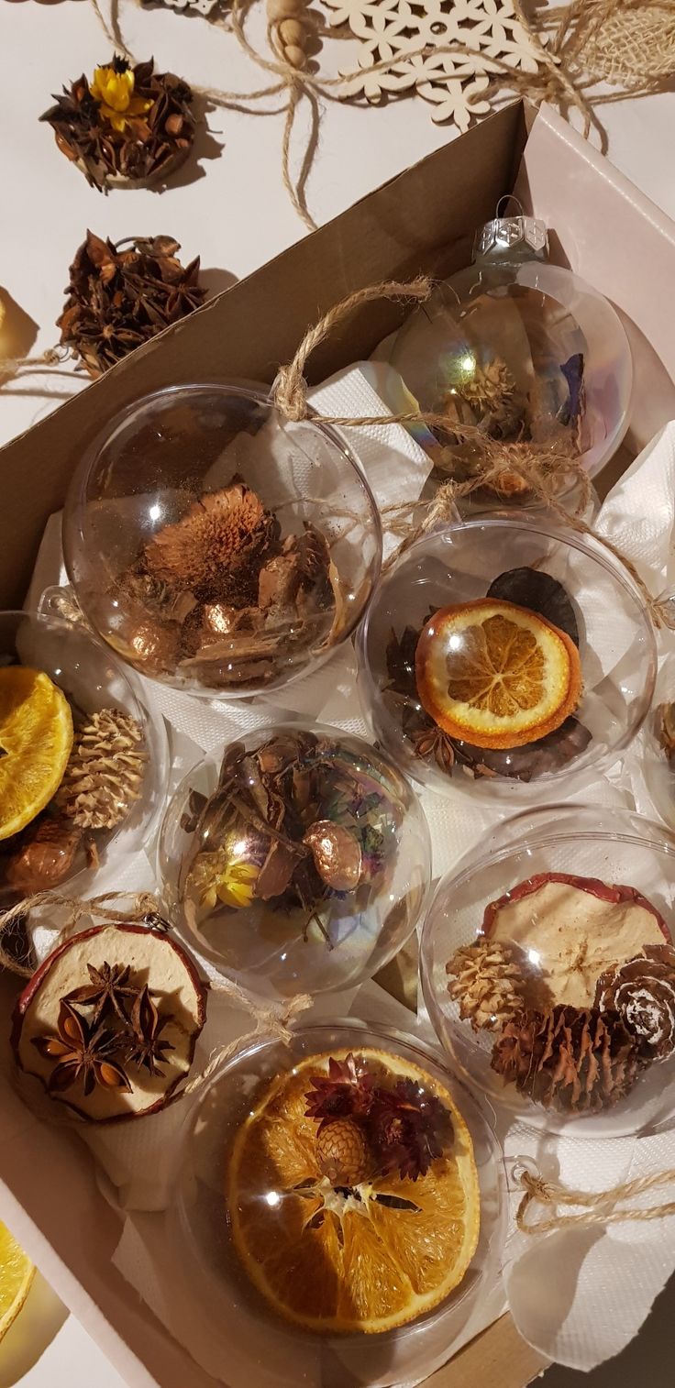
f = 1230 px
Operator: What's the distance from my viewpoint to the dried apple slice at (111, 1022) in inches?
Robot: 12.9 in
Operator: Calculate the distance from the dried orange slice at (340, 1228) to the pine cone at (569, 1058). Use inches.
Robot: 2.8 in
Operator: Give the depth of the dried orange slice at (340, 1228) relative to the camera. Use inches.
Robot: 11.8 in
